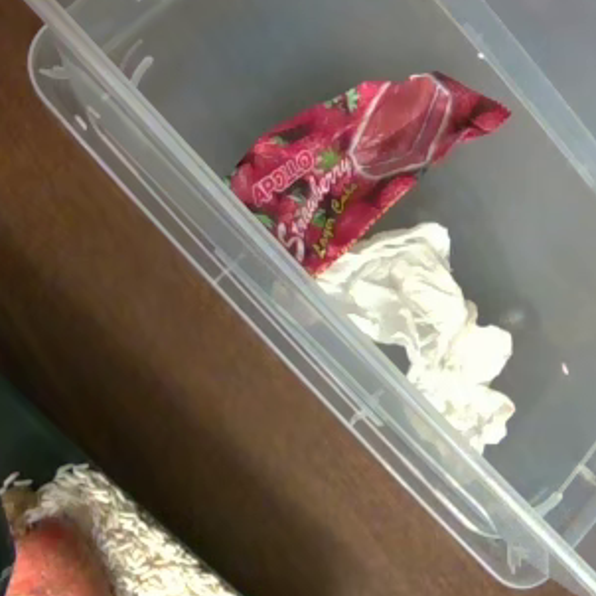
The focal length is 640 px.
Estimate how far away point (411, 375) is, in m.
0.27
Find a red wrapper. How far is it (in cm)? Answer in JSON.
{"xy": [336, 162], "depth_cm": 27.5}
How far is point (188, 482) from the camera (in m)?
0.26
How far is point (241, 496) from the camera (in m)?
0.27
